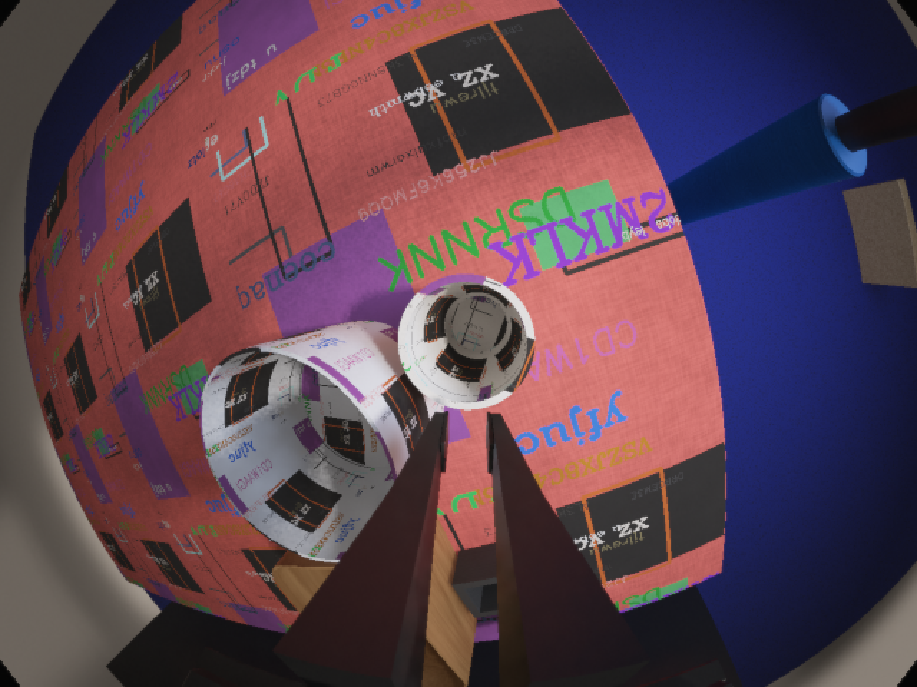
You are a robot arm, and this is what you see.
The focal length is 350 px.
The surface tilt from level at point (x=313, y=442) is 88 degrees.
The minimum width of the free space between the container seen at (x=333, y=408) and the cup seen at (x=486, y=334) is 0.01 metres.
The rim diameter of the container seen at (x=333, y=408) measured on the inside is 0.12 metres.
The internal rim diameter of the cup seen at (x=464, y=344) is 0.06 metres.
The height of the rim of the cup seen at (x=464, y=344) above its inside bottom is 0.08 metres.
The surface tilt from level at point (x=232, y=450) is 90 degrees.
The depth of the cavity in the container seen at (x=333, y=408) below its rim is 0.11 metres.
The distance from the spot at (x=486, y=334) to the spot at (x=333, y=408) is 0.14 metres.
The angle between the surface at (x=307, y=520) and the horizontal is 90 degrees.
